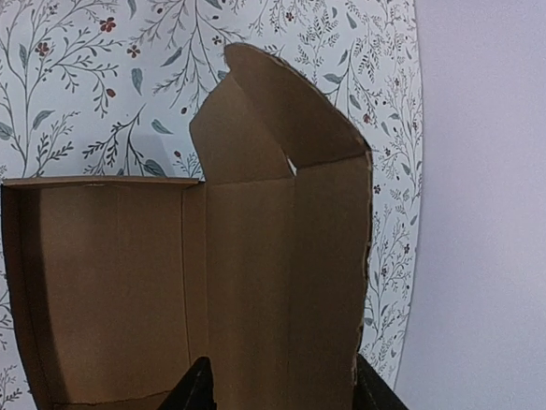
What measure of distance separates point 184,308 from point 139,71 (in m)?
0.269

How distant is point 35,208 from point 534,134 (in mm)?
686

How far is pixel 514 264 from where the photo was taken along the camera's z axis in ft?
1.355

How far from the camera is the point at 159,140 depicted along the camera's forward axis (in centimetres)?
32.4

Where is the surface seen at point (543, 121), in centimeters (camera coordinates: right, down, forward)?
(43.8, -13.6, 37.4)

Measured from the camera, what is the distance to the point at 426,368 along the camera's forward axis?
0.530m

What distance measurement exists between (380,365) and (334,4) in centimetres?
66.3

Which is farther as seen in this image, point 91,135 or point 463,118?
point 463,118

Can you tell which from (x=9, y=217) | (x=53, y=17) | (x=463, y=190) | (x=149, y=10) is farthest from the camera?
(x=463, y=190)

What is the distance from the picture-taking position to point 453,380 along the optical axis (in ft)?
1.556

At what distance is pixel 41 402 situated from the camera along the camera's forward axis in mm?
215

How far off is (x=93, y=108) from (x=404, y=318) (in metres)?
0.630

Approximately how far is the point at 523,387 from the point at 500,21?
0.651 metres

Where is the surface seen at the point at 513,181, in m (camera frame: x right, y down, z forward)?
(0.399, -0.040, 0.424)

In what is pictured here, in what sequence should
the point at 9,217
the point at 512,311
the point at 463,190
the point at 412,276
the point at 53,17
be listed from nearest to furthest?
1. the point at 9,217
2. the point at 53,17
3. the point at 512,311
4. the point at 463,190
5. the point at 412,276

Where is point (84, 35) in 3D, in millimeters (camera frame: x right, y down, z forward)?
(-203, -182, 268)

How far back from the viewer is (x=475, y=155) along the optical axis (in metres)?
0.488

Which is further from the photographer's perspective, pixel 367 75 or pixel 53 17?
pixel 367 75

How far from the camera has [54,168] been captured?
0.266 metres

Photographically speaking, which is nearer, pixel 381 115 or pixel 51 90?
pixel 51 90

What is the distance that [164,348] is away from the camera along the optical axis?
0.330 meters

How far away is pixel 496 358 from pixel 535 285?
0.145m

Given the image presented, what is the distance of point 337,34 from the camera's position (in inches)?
17.86
